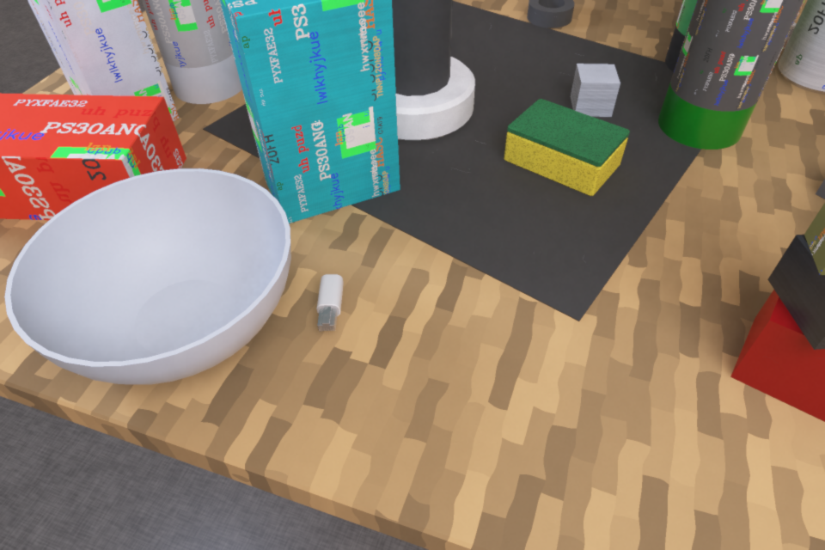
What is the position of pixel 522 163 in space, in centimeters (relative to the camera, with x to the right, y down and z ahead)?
(9.8, -9.9, 52.3)

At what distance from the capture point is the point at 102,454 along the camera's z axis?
136.1 cm

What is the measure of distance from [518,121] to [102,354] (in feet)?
1.217

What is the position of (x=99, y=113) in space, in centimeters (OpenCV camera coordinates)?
(-25.7, -13.2, 48.4)

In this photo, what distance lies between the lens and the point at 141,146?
18.41 inches

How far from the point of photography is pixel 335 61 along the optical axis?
1.324 ft

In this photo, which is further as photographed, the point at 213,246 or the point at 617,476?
the point at 213,246

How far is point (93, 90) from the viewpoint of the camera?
524 mm

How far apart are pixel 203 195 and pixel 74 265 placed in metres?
0.099

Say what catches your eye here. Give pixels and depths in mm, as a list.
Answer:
- bowl (152,276): 438 mm
- sponge (565,145): 488 mm

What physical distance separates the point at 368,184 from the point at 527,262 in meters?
0.147

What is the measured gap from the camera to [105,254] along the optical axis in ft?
1.390

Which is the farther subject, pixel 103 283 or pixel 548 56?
pixel 548 56

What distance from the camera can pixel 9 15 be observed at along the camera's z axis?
2970mm

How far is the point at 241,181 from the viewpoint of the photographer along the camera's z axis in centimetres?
41.8

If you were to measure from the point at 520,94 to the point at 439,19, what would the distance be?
143 mm

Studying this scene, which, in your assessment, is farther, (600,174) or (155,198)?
(600,174)

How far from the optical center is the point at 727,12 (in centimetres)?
46.0
